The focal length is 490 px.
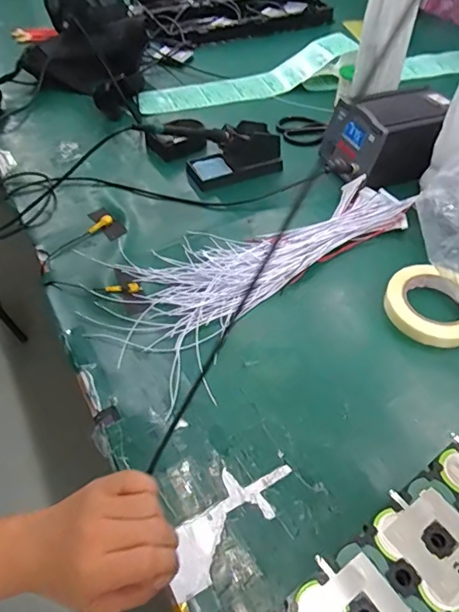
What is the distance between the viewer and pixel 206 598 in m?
0.409

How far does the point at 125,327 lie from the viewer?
22.98 inches

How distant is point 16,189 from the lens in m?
0.770

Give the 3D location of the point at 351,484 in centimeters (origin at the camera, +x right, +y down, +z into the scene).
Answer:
(11.7, 17.1, 47.3)

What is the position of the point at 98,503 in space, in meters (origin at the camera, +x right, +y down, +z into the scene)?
(-0.096, 0.143, 0.358)

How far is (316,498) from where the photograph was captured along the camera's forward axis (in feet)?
1.526

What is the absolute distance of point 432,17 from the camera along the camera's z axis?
1.428 meters

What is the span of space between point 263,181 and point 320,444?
449mm

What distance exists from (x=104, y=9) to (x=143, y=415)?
3.356 feet

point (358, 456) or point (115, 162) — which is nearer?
point (358, 456)

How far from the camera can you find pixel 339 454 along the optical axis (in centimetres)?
49.5

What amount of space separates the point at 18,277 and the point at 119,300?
3.654ft

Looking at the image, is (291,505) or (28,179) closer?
(291,505)

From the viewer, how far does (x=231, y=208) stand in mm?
744

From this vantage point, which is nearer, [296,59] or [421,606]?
[421,606]

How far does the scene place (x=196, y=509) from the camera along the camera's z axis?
1.489ft

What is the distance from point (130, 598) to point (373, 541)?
0.565ft

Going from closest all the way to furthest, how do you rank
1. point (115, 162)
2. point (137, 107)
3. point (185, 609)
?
point (185, 609)
point (115, 162)
point (137, 107)

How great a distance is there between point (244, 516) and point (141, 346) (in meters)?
0.219

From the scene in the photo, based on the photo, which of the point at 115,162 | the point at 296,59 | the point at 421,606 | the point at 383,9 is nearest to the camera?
the point at 421,606

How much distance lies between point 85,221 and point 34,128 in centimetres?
33.6

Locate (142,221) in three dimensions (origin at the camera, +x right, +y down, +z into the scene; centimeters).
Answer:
(-12.8, -12.5, 71.3)

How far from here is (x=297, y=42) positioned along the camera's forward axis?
46.94 inches
